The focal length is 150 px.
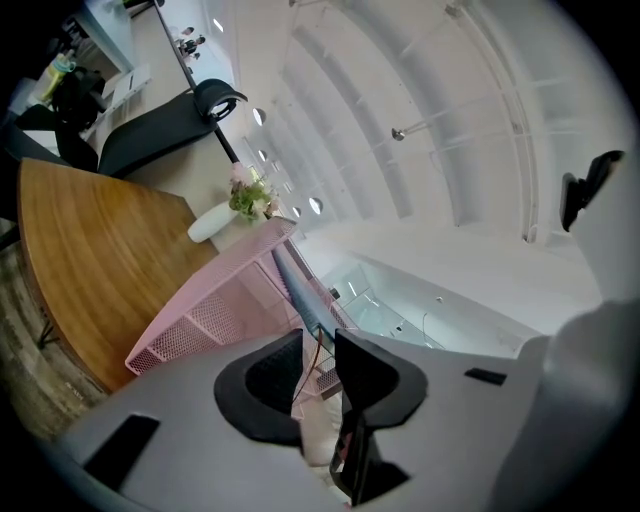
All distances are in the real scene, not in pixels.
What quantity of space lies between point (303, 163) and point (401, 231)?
391.1cm

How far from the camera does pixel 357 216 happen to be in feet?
14.784

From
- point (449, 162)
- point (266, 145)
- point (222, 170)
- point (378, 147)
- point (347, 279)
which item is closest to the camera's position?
point (222, 170)

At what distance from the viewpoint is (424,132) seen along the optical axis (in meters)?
1.642

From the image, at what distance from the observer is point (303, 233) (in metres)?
6.719

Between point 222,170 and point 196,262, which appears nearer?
point 196,262

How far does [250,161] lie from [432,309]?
773.0 centimetres

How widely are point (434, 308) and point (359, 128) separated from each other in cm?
411.3

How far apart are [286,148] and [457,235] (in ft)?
18.424

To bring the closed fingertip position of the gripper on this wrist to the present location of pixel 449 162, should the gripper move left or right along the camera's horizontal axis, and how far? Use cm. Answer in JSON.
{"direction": "right", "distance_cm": 188.7}

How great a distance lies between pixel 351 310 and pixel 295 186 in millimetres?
5114

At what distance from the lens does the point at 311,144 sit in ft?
12.783

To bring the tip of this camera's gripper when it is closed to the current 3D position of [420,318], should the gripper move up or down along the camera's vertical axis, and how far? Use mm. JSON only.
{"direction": "down", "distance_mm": 1381}

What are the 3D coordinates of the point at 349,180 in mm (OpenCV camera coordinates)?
(779, -2071, 3865)

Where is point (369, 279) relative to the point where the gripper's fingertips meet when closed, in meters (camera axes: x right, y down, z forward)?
(1.349, 0.620, 3.990)

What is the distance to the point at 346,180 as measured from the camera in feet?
12.917

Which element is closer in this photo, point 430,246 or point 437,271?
point 437,271

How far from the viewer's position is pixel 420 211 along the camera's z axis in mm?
2710

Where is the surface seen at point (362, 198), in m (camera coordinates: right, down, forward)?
(1.140, -1.580, 3.940)

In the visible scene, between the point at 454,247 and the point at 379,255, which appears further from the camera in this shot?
the point at 379,255

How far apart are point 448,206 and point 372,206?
2.004 m

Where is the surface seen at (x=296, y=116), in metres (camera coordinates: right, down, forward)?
(-0.717, -4.054, 3.439)

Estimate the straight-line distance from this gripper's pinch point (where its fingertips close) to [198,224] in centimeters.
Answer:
53.9

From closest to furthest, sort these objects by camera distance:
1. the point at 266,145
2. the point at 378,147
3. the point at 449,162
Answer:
the point at 449,162 → the point at 378,147 → the point at 266,145

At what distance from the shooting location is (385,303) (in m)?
4.004

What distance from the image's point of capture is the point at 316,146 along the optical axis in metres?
3.822

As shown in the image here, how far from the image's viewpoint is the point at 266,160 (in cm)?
531.9
